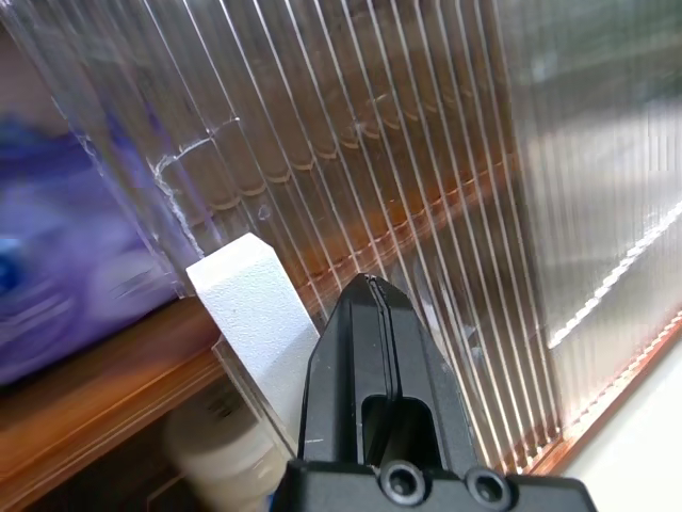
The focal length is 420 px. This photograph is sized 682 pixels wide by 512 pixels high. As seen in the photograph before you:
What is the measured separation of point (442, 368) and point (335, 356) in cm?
1.9

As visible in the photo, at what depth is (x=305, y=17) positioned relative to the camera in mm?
124

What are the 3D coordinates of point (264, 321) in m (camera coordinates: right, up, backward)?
(-0.014, -0.012, -0.080)

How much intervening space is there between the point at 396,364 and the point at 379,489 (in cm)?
2.1

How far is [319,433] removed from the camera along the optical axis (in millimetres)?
62

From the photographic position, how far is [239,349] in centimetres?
8.0

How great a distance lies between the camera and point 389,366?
71mm

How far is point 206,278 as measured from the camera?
0.083 metres

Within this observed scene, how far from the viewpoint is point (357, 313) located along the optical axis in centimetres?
8.3

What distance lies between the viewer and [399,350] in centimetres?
7.4

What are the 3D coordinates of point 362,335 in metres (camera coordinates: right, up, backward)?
(0.004, -0.014, -0.077)

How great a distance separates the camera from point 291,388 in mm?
80

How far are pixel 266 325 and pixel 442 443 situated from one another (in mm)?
37

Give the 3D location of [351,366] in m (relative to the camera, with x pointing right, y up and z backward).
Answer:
(0.002, -0.018, -0.071)

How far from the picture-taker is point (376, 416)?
6.7 cm

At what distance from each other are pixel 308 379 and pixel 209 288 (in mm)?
26
